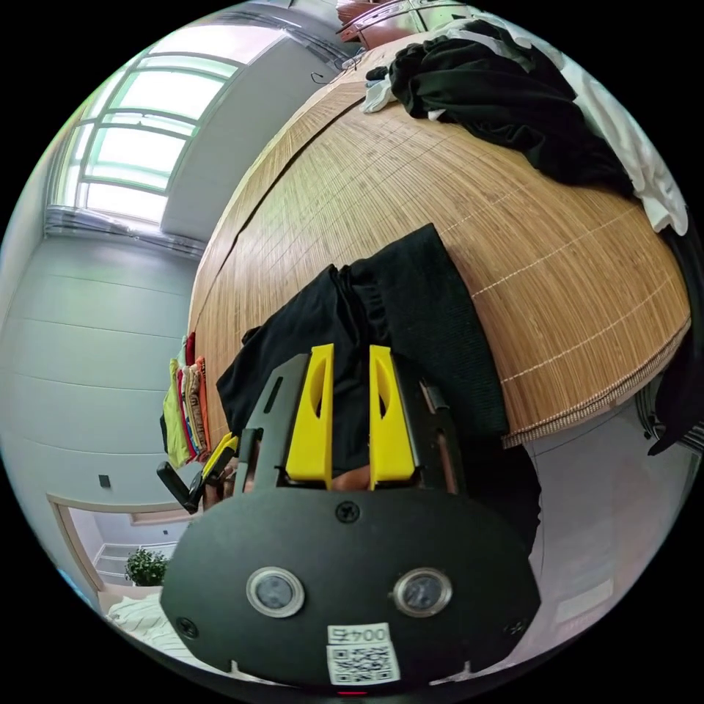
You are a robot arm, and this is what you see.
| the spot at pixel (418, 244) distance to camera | 16.9 cm |
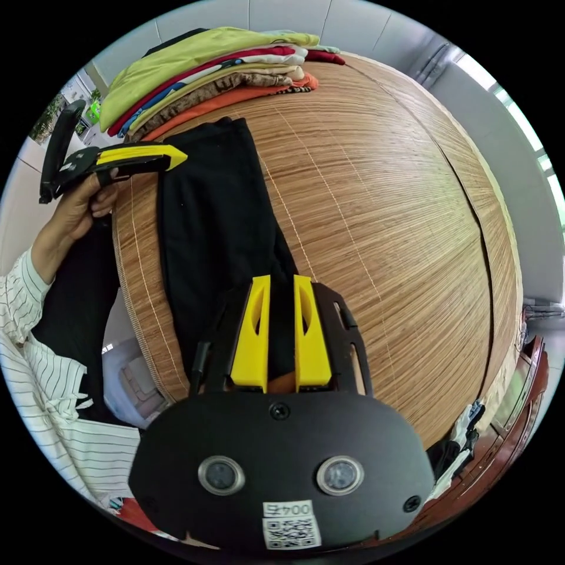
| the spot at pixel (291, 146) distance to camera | 22.8 cm |
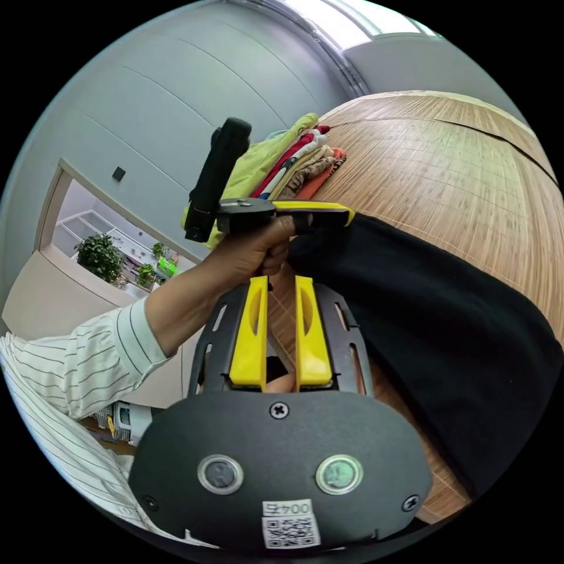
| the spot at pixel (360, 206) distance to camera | 29.8 cm |
